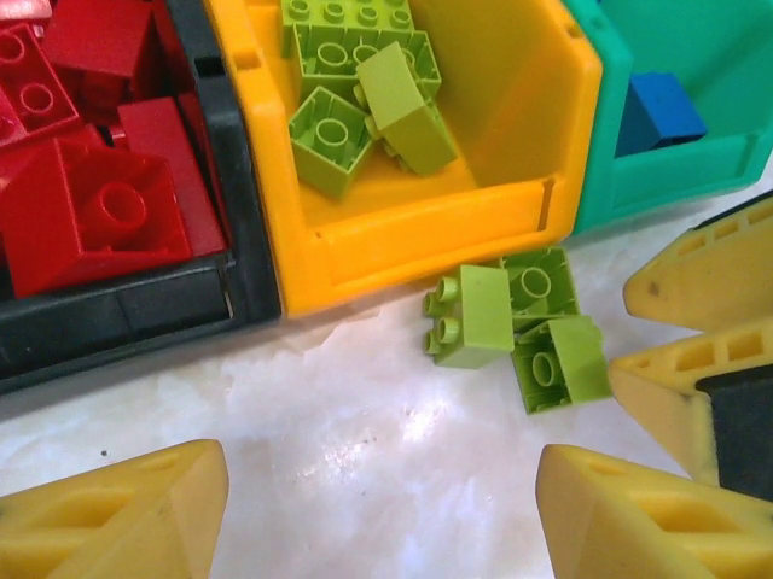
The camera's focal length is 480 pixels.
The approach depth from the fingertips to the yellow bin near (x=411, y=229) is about 3 in.
